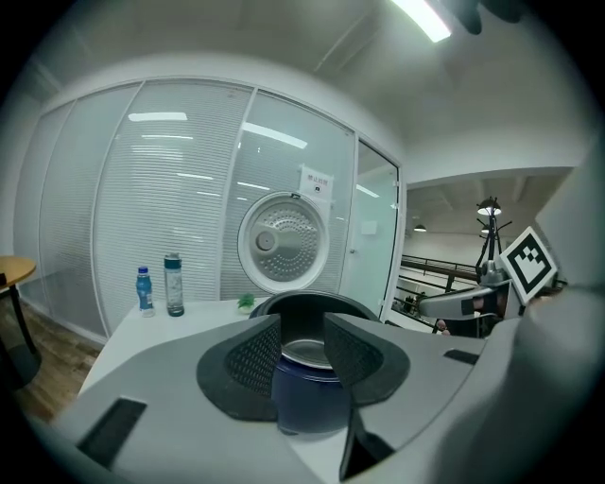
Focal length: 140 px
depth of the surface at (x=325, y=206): 121.1 centimetres
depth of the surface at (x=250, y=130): 89.8 centimetres
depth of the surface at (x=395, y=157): 163.5 centimetres
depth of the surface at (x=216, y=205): 86.9 centimetres
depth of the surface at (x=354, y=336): 7.0 centimetres
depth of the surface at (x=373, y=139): 143.9 centimetres
